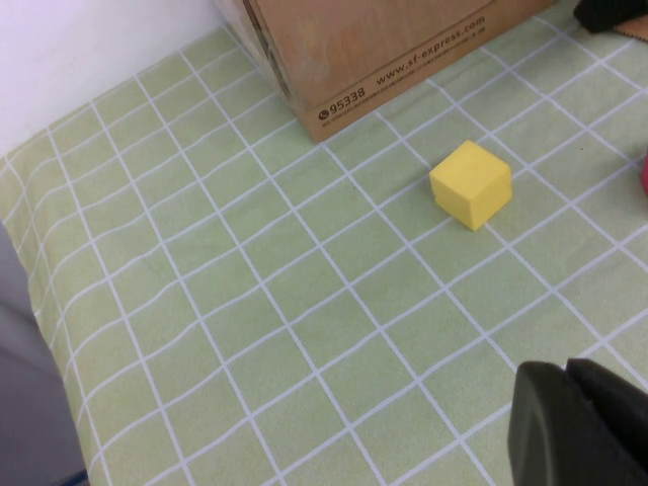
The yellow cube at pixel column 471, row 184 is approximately 5.0cm in width.
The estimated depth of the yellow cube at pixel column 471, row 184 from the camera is 38.1cm.
